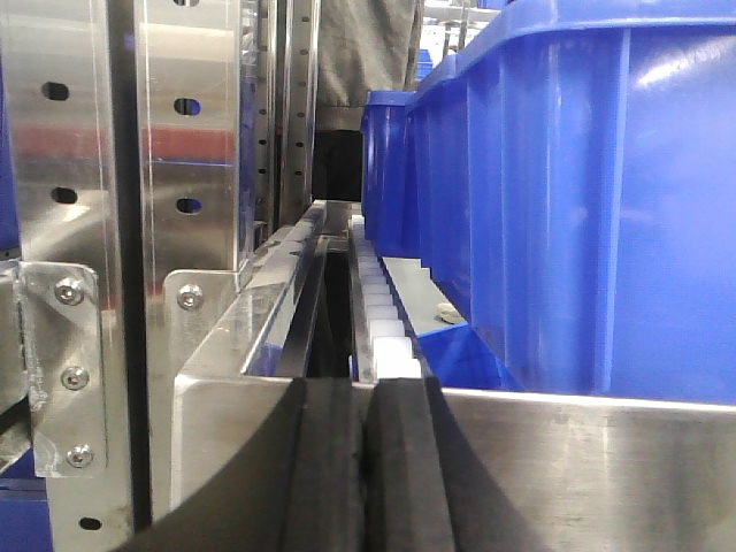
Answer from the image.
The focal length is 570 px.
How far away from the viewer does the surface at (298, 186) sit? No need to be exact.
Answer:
88 cm
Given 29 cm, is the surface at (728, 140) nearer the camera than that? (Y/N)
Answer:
Y
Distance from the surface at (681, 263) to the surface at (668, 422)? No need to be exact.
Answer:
6 cm
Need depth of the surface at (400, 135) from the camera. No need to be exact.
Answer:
58 cm
